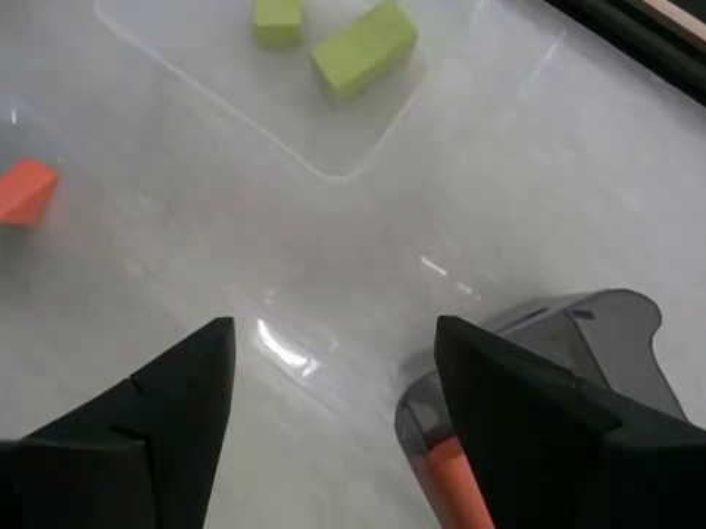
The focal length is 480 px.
Input: Is the block at pixel <355, 58> positioned to the left of the end effector? Return a boolean.
Output: False
Input: Does the claw lie to the left of the yellow-green brick at pixel <283, 30> here? Return a boolean.
Output: False
